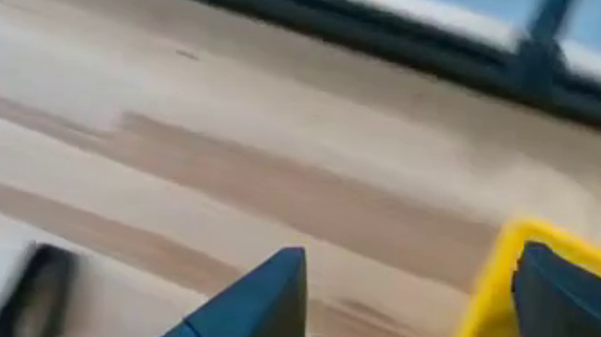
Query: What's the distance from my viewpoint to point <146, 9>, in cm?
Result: 32.7 centimeters
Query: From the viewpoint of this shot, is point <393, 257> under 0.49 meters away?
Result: yes
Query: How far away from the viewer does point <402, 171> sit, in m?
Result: 0.285 meters
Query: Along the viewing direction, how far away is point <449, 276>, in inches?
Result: 10.6 inches
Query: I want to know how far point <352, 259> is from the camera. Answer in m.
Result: 0.276 meters
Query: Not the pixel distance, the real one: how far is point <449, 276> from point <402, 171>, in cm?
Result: 5.6 centimeters
